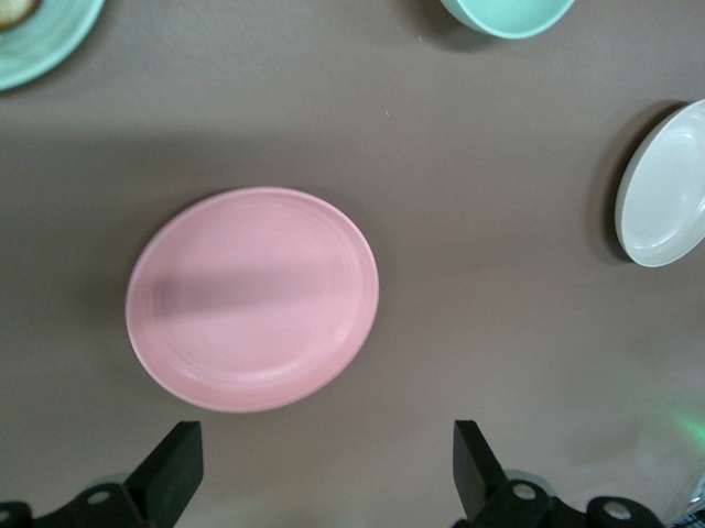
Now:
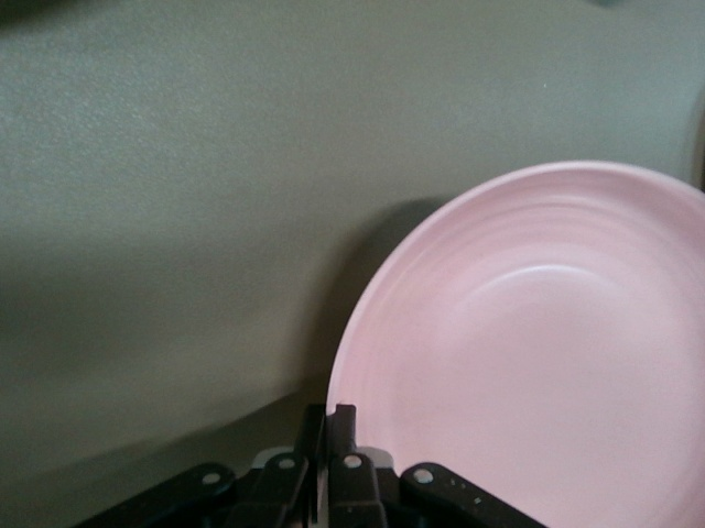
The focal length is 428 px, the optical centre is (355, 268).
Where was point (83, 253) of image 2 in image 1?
[45, 195]
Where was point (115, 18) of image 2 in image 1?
[61, 87]
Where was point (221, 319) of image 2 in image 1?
[115, 235]
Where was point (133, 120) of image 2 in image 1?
[70, 136]
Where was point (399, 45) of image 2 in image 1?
[244, 92]
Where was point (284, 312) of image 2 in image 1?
[153, 238]
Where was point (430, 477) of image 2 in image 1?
on the gripper
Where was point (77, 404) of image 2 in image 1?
[42, 260]
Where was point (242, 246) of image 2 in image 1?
[129, 201]
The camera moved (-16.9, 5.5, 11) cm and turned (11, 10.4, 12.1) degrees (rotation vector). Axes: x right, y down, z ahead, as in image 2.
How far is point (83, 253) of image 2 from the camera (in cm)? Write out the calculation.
Match in image 1: (45, 195)
Lens distortion: small
Corrected for the turn = (45, 195) rotated by (-11, -10.4, -12.1) degrees = (-94, 359)
Parallax in x = -94 - 83 = -177 px
Pixels from centre = -94 - 355 = -449 px
Depth = (focal length * move right - pixels from centre * move ahead) / parallax = (428 * (-16.9) - (-449) * 11) / (-177) = (-7233.2 - (-4939)) / (-177) = -2294.2 / (-177) = 13.0 cm
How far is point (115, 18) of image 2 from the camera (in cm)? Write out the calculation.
Match in image 1: (61, 87)
Lens distortion: small
Corrected for the turn = (61, 87) rotated by (-11, -10.4, -12.1) degrees = (-79, 236)
Parallax in y = 236 - 18 = 218 px
Pixels from centre = 236 - 268 = -32 px
Depth = (focal length * move down - pixels from centre * move ahead) / parallax = (428 * 5.5 - (-32) * 11) / 218 = (2354 - (-352)) / 218 = 2706 / 218 = 12.4 cm
